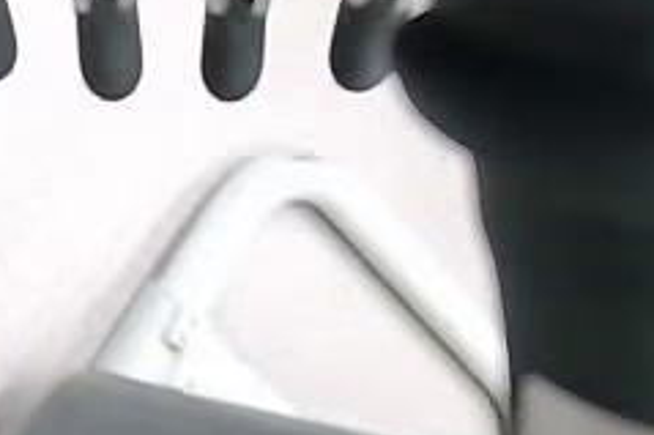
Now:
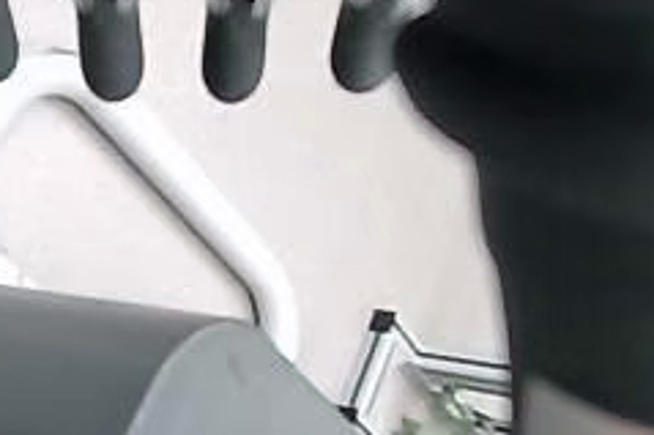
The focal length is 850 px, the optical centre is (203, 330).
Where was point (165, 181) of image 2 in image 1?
[405, 278]
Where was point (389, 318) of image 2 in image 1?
out of view
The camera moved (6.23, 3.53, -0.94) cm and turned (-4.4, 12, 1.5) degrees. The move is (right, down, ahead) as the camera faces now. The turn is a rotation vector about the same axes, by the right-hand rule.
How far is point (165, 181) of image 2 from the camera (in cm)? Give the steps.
In image 1: (405, 278)
Lens distortion: small
With the camera's turn undone = (405, 278) rotated by (4.4, -12, -1.5) degrees = (222, 211)
Shift in x = 222 − 165 = 57 px
Pixels from centre = 222 − 203 = 19 px
Depth = (focal length × move right − pixels from centre × move ahead) ÷ shift = (850 × 6.23 − 19 × (-0.94)) ÷ 57 = (5295.5 − (-17.86)) ÷ 57 = 5313.36 ÷ 57 = 93.2 cm
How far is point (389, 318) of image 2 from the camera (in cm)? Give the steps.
In image 1: out of view, so can't triangulate
Depth ≈ 135.5 cm
